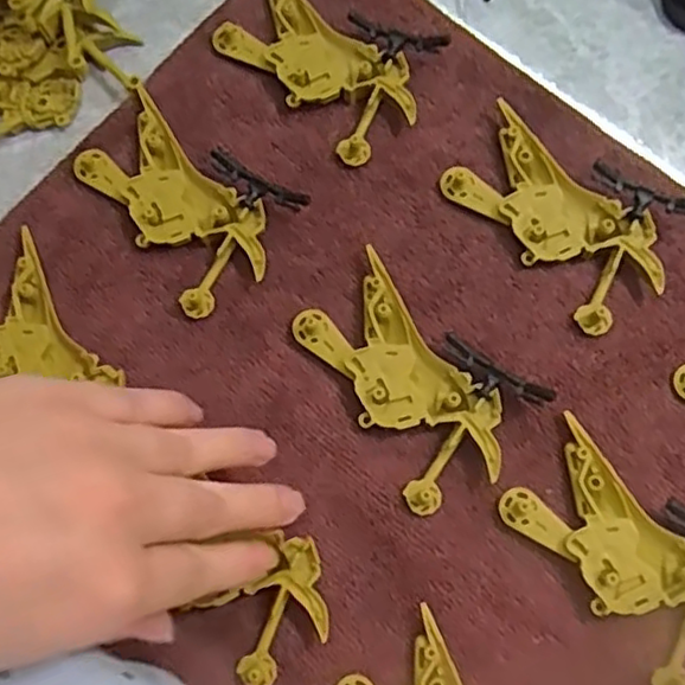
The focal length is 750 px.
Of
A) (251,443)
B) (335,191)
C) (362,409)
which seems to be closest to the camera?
(251,443)

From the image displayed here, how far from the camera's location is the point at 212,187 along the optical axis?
332 millimetres

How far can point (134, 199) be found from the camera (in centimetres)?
33.3

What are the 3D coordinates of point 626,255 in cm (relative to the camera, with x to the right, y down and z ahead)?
(12.2, -3.7, 32.2)

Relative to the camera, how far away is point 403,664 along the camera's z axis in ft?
0.951

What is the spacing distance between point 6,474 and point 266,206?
17.7cm

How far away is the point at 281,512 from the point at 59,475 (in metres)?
0.095

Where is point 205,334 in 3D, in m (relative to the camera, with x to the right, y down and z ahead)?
(-0.059, -0.003, 0.325)

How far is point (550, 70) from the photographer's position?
0.360 metres

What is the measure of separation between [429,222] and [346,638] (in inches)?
7.03

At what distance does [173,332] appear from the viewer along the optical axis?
0.326 metres

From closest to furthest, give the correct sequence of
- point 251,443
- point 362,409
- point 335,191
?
point 251,443
point 362,409
point 335,191

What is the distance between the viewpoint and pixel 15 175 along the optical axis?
35.6cm

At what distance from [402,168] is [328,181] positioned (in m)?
0.034

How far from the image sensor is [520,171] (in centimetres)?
33.1

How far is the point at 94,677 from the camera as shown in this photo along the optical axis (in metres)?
0.241

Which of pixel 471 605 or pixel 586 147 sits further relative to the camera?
pixel 586 147

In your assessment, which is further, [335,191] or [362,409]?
[335,191]

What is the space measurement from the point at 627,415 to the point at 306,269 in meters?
0.149

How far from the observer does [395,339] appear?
0.317 m

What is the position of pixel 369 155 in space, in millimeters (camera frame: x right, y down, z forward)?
(12, -84, 338)

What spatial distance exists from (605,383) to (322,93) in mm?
180

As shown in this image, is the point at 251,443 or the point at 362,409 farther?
the point at 362,409
